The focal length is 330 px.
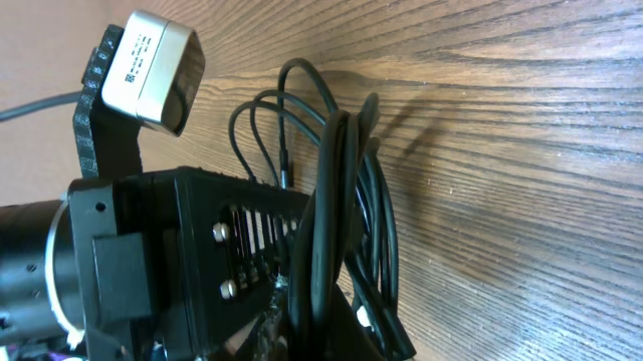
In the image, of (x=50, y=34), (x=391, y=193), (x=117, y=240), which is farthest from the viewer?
(x=50, y=34)

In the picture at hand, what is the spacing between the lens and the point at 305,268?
0.080 m

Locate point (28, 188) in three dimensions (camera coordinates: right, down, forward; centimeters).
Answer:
(-57.9, 1.9, 64.5)

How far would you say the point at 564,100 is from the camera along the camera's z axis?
0.123 m

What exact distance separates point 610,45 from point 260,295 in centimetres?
15.5

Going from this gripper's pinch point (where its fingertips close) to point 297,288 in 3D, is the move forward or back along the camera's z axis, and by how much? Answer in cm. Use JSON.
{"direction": "back", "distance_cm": 1.7}

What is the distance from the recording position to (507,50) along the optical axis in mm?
134

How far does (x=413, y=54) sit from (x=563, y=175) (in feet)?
0.290

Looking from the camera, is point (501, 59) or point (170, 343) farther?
point (501, 59)

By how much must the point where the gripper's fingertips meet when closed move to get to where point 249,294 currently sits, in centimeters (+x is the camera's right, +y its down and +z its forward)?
(-2.6, 1.0, 3.0)

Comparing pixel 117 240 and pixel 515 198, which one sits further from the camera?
pixel 515 198

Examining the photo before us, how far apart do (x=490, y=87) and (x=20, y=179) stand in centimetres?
82.7

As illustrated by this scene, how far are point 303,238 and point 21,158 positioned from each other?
798 mm

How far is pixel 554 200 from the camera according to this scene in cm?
13.0

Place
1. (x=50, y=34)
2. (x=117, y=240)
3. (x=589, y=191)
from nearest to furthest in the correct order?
(x=117, y=240) → (x=589, y=191) → (x=50, y=34)

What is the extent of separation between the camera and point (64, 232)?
11.9 cm

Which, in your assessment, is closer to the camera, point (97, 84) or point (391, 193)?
point (97, 84)

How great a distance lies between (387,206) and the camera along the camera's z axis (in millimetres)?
157

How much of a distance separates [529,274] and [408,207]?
0.065 m

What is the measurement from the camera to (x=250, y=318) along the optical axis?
12.4 centimetres

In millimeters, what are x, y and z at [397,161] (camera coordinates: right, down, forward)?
(45, -10, 186)

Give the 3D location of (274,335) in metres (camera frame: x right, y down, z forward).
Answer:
(-0.009, 0.031, 0.064)

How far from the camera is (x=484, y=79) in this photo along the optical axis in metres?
0.143

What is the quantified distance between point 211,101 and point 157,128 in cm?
22.7

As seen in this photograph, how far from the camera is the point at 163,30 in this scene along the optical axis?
13.3 centimetres

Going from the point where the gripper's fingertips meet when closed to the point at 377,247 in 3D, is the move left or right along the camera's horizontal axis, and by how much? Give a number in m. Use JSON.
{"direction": "right", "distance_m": 0.028}

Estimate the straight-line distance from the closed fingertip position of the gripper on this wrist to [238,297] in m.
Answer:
0.040
